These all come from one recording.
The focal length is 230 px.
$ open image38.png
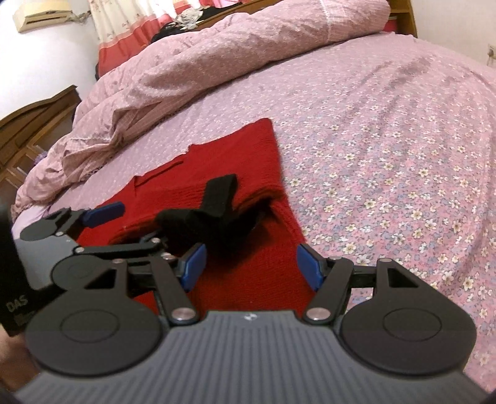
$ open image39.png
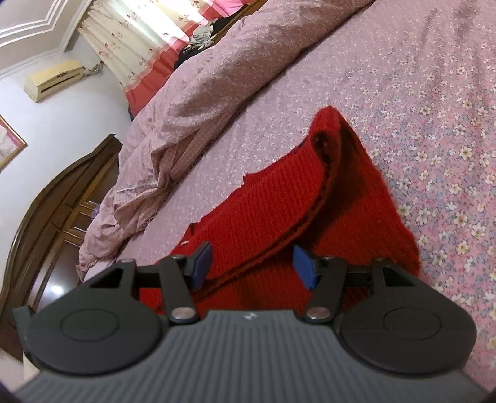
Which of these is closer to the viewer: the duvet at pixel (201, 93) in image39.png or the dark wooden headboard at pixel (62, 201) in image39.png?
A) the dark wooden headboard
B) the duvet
B
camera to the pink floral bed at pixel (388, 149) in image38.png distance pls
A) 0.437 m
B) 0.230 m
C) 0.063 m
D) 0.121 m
B
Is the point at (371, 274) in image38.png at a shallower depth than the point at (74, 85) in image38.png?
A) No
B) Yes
B
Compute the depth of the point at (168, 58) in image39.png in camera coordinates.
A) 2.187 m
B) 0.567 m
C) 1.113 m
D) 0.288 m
A
